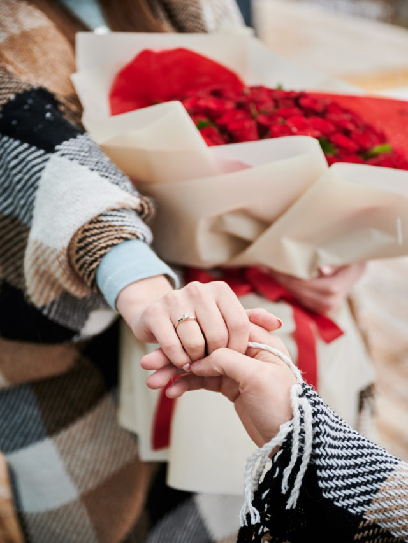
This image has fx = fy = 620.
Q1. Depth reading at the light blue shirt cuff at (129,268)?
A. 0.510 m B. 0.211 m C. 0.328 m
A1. A

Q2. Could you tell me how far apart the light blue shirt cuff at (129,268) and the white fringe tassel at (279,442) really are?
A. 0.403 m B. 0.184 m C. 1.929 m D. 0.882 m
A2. B

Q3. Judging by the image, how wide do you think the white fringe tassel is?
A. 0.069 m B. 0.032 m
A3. B

